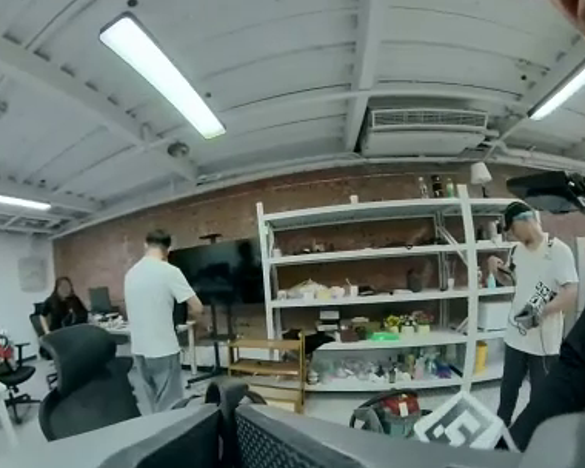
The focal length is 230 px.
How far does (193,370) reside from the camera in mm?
2517

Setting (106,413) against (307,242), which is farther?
(307,242)

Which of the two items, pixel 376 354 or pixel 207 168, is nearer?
pixel 376 354

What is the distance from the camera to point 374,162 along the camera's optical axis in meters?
2.945

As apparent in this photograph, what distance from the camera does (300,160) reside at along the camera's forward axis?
3.001 metres

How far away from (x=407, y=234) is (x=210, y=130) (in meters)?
2.409

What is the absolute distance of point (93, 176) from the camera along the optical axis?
2.526 m

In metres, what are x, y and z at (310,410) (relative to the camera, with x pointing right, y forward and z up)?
(0.259, 1.837, -1.619)

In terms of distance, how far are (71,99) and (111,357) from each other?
184.0cm

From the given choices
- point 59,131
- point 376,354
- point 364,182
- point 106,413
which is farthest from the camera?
point 364,182

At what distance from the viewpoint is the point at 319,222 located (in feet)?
9.262

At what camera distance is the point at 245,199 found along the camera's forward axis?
3088mm

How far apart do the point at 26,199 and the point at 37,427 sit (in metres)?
2.702

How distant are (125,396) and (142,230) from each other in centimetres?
316.9

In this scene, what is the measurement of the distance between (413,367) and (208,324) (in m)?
2.520

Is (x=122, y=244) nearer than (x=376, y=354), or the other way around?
(x=376, y=354)

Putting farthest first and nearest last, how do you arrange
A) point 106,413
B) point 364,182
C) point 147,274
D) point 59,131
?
point 364,182
point 59,131
point 147,274
point 106,413

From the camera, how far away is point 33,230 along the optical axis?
2.696 m

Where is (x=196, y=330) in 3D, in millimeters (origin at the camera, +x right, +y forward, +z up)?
(-1284, 2794, -1300)

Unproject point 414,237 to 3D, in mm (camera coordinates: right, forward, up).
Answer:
(1473, 2844, -1)

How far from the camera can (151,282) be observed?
1.193 metres

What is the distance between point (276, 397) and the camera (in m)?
1.855

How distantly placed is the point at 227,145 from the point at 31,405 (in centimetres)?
396.1
